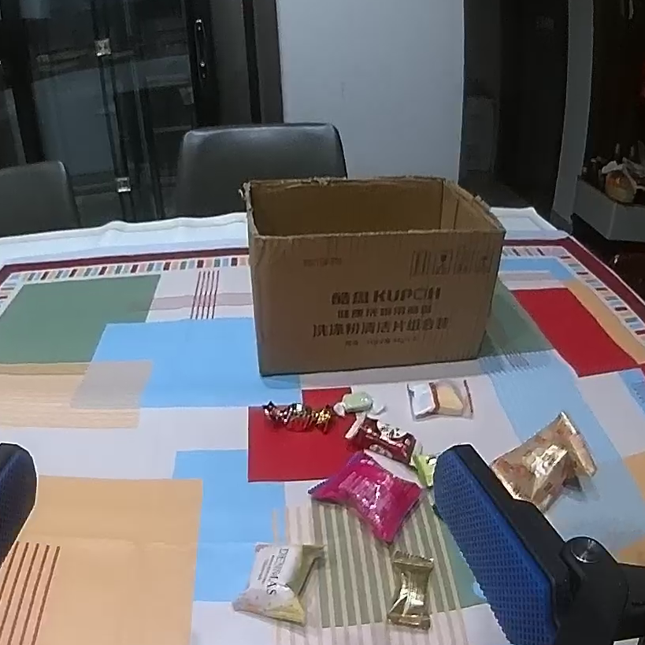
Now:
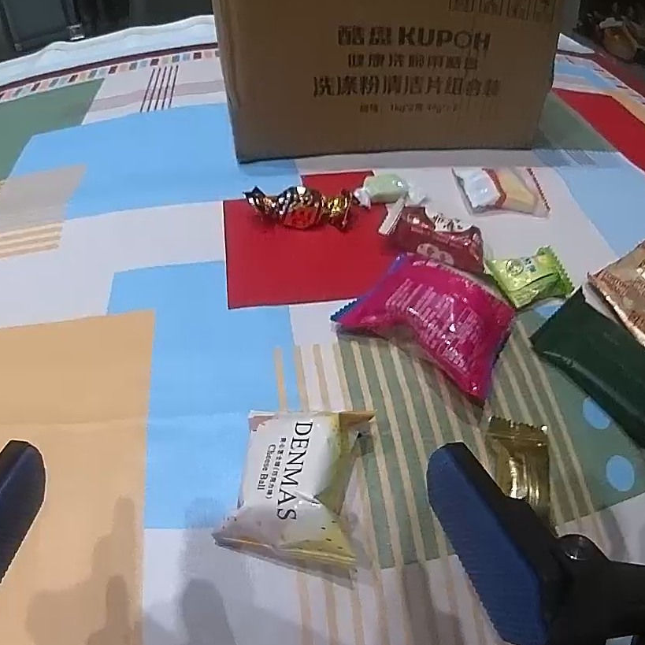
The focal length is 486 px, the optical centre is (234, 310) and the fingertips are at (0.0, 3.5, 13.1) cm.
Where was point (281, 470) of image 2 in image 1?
[270, 571]
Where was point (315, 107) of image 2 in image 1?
[314, 343]
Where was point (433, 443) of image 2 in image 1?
[360, 564]
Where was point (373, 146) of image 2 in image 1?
[355, 365]
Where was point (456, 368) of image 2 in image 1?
[375, 524]
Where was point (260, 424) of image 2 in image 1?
[261, 548]
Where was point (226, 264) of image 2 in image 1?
[248, 452]
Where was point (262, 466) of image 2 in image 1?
[260, 569]
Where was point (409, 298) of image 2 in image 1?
[352, 484]
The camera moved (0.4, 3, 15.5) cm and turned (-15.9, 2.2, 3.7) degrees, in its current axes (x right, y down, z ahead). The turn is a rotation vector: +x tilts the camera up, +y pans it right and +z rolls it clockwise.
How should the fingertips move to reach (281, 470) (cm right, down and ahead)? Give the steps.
Match in image 1: (270, 571)
Lens distortion: too large to triangulate
Estimated depth ≈ 14.6 cm
Right of the camera ≈ 1.5 cm
Down from the camera ≈ 5.0 cm
From the fingertips = (right, down, depth) − fingertips = (1.5, 5.0, 14.6) − (0.0, 3.5, 13.1) = (1.5, 1.5, 1.5) cm
Would closing now pinch that exact spot? no
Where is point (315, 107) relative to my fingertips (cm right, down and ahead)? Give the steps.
Match in image 1: (314, 343)
Lens distortion: too large to triangulate
Estimated depth ≈ 28.1 cm
Right of the camera ≈ 5.0 cm
Down from the camera ≈ -12.6 cm
From the fingertips = (right, down, depth) − fingertips = (5.0, -12.6, 28.1) − (0.0, 3.5, 13.1) = (5.0, -16.1, 15.0) cm
Would closing now pinch that exact spot? no
